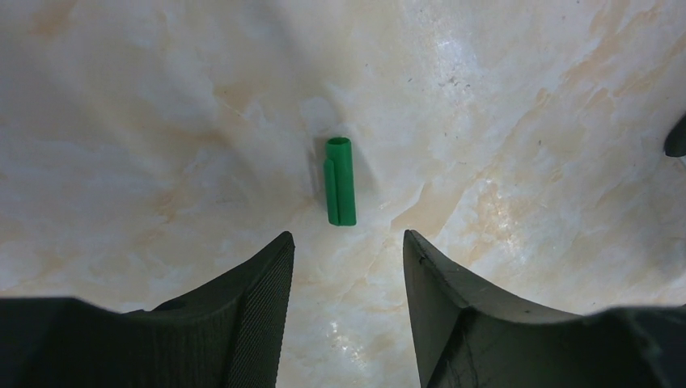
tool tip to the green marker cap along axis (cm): 2.2
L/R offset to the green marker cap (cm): 0.4 to the left
